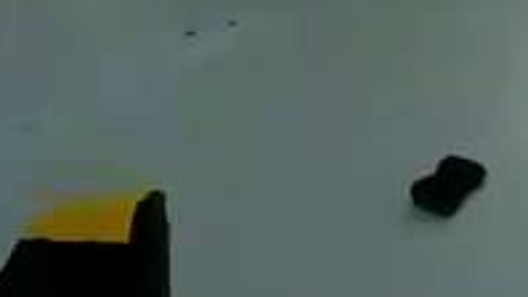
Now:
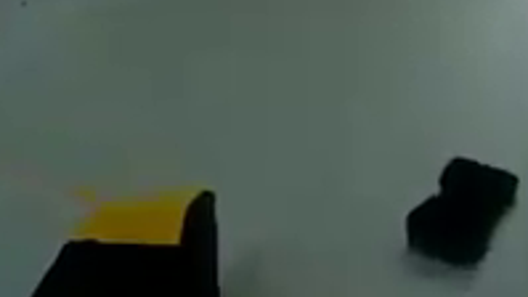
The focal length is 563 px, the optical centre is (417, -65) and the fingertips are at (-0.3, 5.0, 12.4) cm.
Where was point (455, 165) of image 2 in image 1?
[447, 160]
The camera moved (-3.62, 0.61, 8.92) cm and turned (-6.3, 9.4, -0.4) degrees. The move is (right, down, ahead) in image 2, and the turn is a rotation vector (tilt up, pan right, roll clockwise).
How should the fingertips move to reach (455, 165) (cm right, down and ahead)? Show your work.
Same point in image 1: (447, 160)
Lens distortion: significant, but it mostly cancels in the depth
With the camera's turn undone = (447, 160) rotated by (6.3, -9.4, 0.4) degrees = (354, 92)
Disparity in x = 354 - 455 = -101 px
Pixels from centre = 354 - 417 = -63 px
Depth = (focal length · move right - pixels from centre · move ahead) / disparity = (563 · (-3.62) - (-63) · 8.92) / (-101) = (-2038.06 - (-561.96)) / (-101) = -1476.1 / (-101) = 14.6 cm
Right of the camera ≈ 1.1 cm
Down from the camera ≈ 6.4 cm
Offset = (right, down, depth) - fingertips = (1.1, 6.4, 14.6) - (-0.3, 5.0, 12.4) = (1.4, 1.4, 2.2) cm
Is that point where the fingertips would close? no
